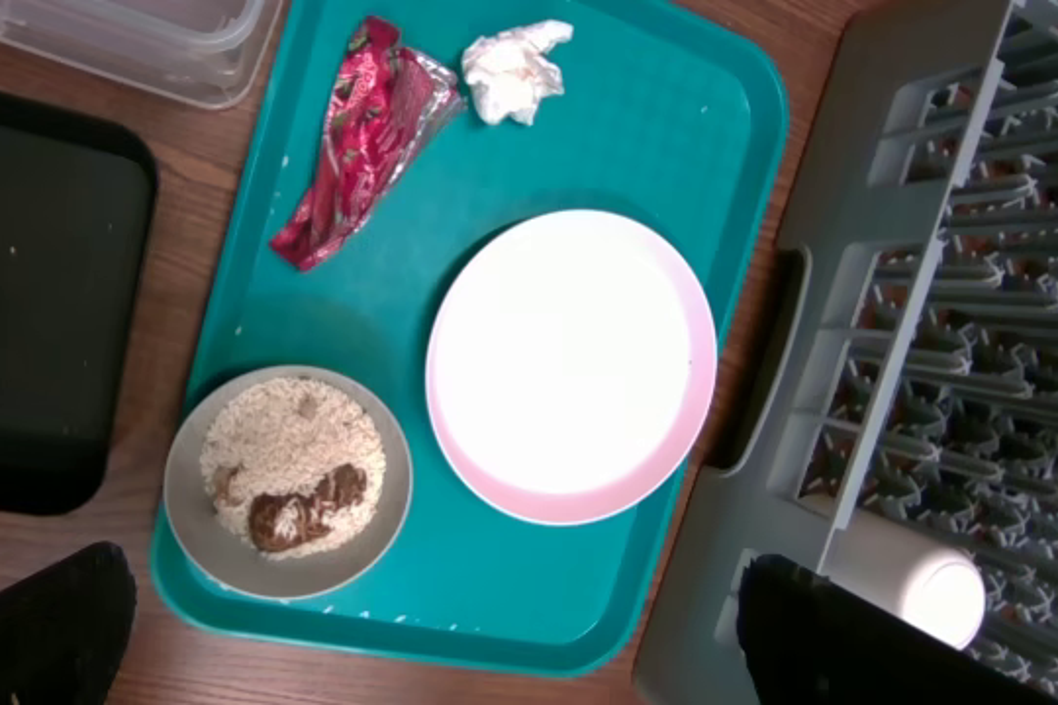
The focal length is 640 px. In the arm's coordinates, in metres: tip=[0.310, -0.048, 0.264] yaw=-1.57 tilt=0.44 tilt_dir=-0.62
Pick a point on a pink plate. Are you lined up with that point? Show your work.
Pink plate: pixel (569, 382)
Where the gripper would land: (313, 369)
Offset right in the picture ≈ 0.155 m
Offset up in the picture ≈ -0.013 m
Picture right, in the arm's axes = (cos(yaw), sin(yaw)) = (cos(-1.57), sin(-1.57)) = (0.001, -1.000)
Picture up, in the arm's axes = (-sin(yaw), cos(yaw)) = (1.000, 0.001)
Move = offset right × picture right + offset up × picture up = 0.155 × (0.001, -1.000) + (-0.013) × (1.000, 0.001) = (-0.013, -0.155) m
New position = tip + move = (0.310, -0.048) + (-0.013, -0.155) = (0.297, -0.203) m
Distance to move = √((-0.013)² + (-0.155)²) = 0.156 m
Lined up (within 0.02 m)? 0.156 ≥ 0.02, so no
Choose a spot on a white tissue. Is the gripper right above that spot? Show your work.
White tissue: pixel (512, 77)
Where the gripper would land: (313, 369)
Offset right in the picture ≈ 0.104 m
Offset up in the picture ≈ 0.156 m
Picture right, in the arm's axes = (cos(yaw), sin(yaw)) = (cos(-1.57), sin(-1.57)) = (0.001, -1.000)
Picture up, in the arm's axes = (-sin(yaw), cos(yaw)) = (1.000, 0.001)
Move = offset right × picture right + offset up × picture up = 0.104 × (0.001, -1.000) + 0.156 × (1.000, 0.001) = (0.156, -0.104) m
New position = tip + move = (0.310, -0.048) + (0.156, -0.104) = (0.466, -0.152) m
Distance to move = √(0.156² + (-0.104)²) = 0.187 m
Lined up (within 0.02 m)? 0.187 ≥ 0.02, so no
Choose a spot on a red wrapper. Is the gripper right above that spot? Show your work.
Red wrapper: pixel (394, 100)
Where the gripper would land: (313, 369)
Offset right in the picture ≈ 0.042 m
Offset up in the picture ≈ 0.140 m
Picture right, in the arm's axes = (cos(yaw), sin(yaw)) = (cos(-1.57), sin(-1.57)) = (0.001, -1.000)
Picture up, in the arm's axes = (-sin(yaw), cos(yaw)) = (1.000, 0.001)
Move = offset right × picture right + offset up × picture up = 0.042 × (0.001, -1.000) + 0.140 × (1.000, 0.001) = (0.140, -0.042) m
New position = tip + move = (0.310, -0.048) + (0.140, -0.042) = (0.450, -0.090) m
Distance to move = √(0.140² + (-0.042)²) = 0.146 m
Lined up (within 0.02 m)? 0.146 ≥ 0.02, so no
